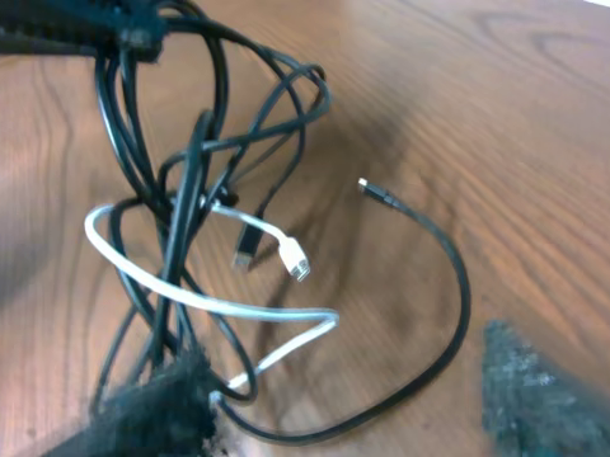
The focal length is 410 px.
Could you estimate how far the plug at [292, 254] is from the fingertips of the gripper, in inches? Just the number.
7.4
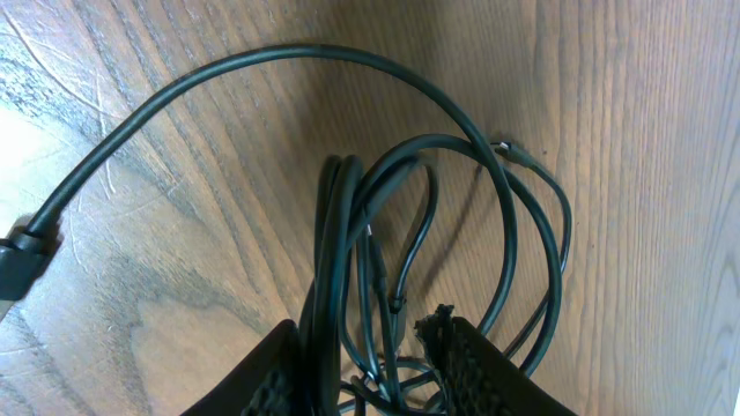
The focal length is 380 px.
Could you estimate how far the black plug at [27, 249] is from the fingertips of the gripper, in inches? Just the number.
4.8
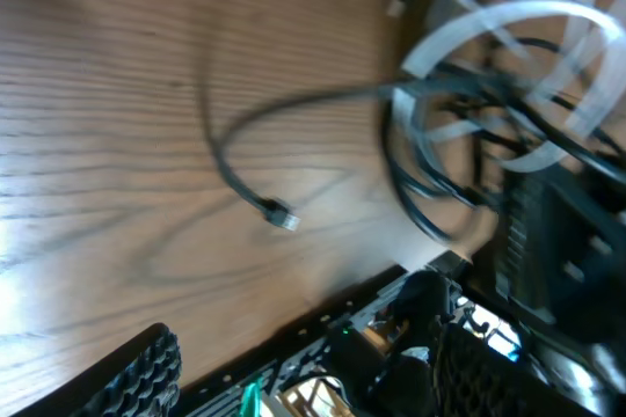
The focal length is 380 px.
Could you estimate how far the black plug is from the fingertips of the gripper, in inches? Just the number.
7.4
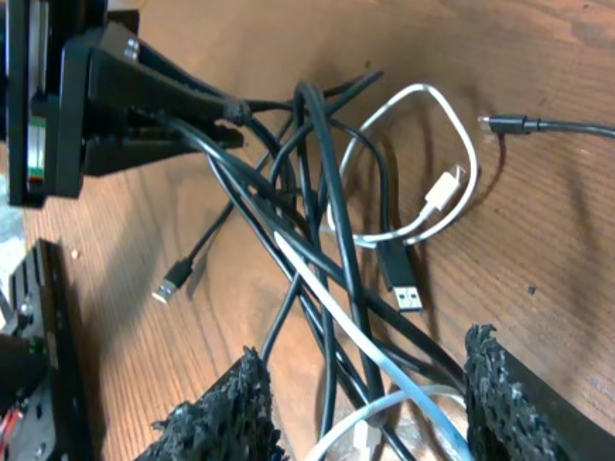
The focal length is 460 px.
Could you estimate how far the plug at [180, 272] is from the fingertips of the gripper, in inches? Just the number.
10.5
